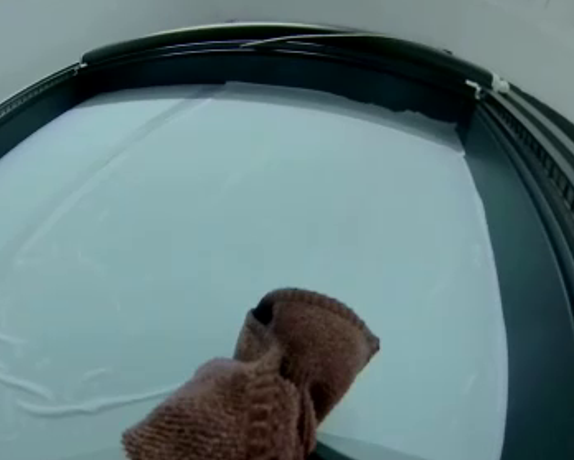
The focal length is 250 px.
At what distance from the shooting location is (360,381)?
111mm

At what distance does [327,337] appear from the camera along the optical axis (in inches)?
2.92

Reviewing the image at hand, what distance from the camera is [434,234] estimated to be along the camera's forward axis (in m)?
0.202

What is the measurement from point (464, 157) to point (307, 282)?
1.074 feet

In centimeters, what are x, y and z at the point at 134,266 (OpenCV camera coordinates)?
(-10.6, 2.1, 15.4)

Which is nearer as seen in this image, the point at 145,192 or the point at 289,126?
the point at 145,192

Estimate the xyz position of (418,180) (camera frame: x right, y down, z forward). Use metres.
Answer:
(0.138, -0.057, 0.262)

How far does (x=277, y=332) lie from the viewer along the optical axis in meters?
0.077

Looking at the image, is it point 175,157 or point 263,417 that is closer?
point 263,417

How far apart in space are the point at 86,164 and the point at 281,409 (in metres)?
0.358

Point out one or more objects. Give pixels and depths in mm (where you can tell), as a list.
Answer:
- cloth (248,411): 53 mm
- glass (220,230)

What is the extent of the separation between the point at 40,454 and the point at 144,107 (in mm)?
497

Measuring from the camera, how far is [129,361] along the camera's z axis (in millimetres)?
106

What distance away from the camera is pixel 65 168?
265 mm

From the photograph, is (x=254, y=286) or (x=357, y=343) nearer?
(x=357, y=343)

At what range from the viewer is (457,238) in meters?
0.204

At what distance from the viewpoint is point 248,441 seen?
48 mm

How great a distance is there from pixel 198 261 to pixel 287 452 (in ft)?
0.437
